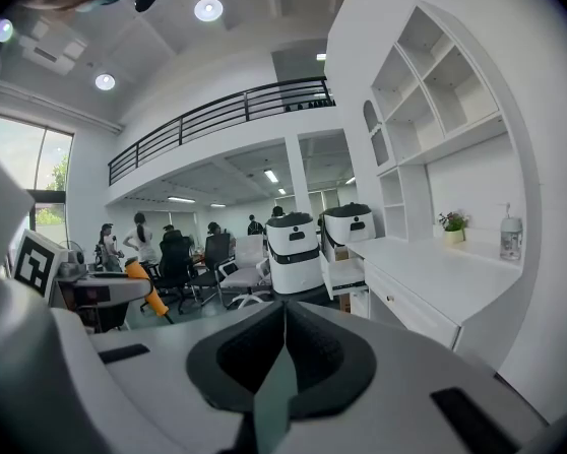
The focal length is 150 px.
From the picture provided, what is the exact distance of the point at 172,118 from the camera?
101.82 inches

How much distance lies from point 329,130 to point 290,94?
109.8 cm

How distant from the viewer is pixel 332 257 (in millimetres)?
1612

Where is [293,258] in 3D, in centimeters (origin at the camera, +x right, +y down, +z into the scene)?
(9.7, 31.8, 152.8)

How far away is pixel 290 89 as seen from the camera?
230.3 centimetres

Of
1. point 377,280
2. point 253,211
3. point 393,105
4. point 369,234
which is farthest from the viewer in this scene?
point 253,211

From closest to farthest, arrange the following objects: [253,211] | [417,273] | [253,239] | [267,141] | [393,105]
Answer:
[417,273]
[393,105]
[253,239]
[267,141]
[253,211]

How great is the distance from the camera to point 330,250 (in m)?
1.636

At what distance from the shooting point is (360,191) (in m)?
2.046

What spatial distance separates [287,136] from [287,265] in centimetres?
194.0

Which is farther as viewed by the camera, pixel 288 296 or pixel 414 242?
pixel 288 296

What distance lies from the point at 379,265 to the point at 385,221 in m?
0.609

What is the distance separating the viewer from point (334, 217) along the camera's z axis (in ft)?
5.067

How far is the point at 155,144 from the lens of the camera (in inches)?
105.90

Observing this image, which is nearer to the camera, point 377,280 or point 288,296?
point 377,280

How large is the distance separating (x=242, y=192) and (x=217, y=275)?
3635 mm

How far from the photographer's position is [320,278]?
161.4 cm

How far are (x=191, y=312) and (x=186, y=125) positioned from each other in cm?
347.0

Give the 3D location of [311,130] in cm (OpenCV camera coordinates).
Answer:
(43.0, -151.8, 216.7)

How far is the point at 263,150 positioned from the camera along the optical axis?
120.27 inches

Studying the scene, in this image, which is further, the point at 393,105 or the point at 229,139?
the point at 229,139

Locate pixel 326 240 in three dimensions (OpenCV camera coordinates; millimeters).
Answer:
(496, 152, 1721)

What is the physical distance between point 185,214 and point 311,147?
5.218 meters
